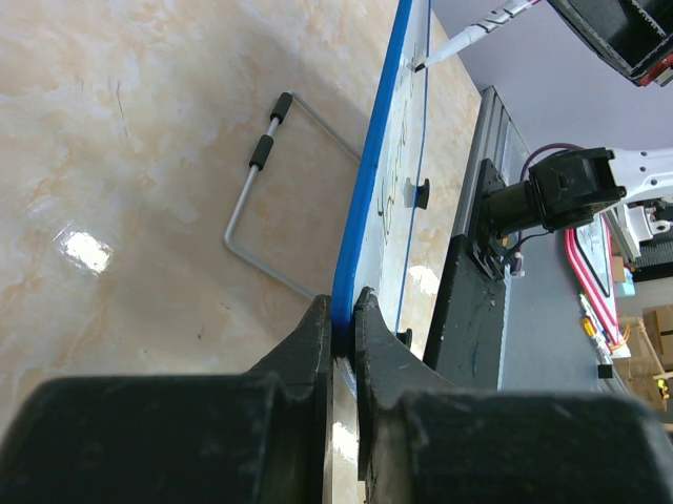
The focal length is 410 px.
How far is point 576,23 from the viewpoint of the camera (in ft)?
0.764

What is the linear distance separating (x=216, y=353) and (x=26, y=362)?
8.7 centimetres

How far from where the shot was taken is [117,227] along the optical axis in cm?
20.6

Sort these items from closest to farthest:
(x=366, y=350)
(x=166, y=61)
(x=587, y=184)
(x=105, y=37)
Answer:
(x=366, y=350) → (x=105, y=37) → (x=166, y=61) → (x=587, y=184)

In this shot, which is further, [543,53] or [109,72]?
[543,53]

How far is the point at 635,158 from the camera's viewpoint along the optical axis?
0.460 m

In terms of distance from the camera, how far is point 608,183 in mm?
455

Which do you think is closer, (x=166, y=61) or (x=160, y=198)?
(x=160, y=198)

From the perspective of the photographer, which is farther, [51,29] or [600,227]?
[600,227]

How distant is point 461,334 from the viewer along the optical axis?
432 mm

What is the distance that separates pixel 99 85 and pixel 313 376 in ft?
0.714

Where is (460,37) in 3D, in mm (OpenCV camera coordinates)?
(69, -126, 238)

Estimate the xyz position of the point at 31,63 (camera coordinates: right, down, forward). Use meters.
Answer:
(-0.148, -0.090, 0.194)

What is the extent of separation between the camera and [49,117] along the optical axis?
0.637 ft

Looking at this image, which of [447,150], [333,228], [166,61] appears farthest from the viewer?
[447,150]

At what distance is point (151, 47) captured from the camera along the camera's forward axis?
0.245 m

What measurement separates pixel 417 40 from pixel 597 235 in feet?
3.098

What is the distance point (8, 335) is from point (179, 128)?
0.461 feet

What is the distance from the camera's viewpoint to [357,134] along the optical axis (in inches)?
15.20

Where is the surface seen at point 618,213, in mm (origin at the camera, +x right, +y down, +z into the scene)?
(879, -124, 1289)

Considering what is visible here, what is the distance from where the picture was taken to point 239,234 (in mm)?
260

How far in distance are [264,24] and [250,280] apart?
211 mm

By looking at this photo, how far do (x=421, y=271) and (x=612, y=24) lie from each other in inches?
9.74
